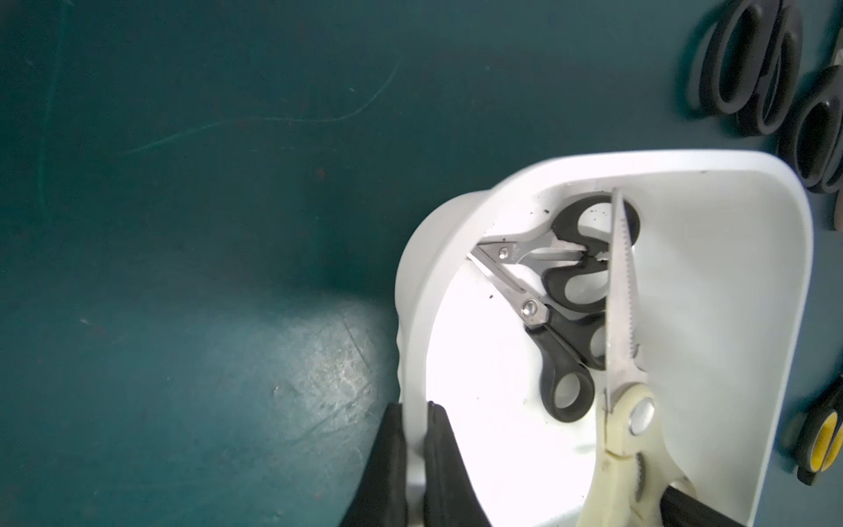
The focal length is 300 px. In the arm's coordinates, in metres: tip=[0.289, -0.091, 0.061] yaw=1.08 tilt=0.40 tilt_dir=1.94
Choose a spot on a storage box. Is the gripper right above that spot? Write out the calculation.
Storage box: at (752, 283)
Spot straight below the gripper: (389, 347)
Offset right in the picture ≈ 0.140 m
Offset up in the picture ≈ 0.034 m
Picture right, in the arm's axes = (cos(yaw), sin(yaw)) = (cos(1.08), sin(1.08)) = (0.471, 0.882)
Picture up, in the arm's axes = (-sin(yaw), cos(yaw)) = (-0.882, 0.471)
Move = offset right × picture right + offset up × picture up = 0.140 × (0.471, 0.882) + 0.034 × (-0.882, 0.471) = (0.036, 0.139) m
Target = tip + move = (0.289, -0.091) + (0.036, 0.139) = (0.325, 0.048) m
Distance to move = √(0.036² + 0.139²) = 0.144 m
Lined up (within 0.02 m)? 0.144 ≥ 0.02, so no
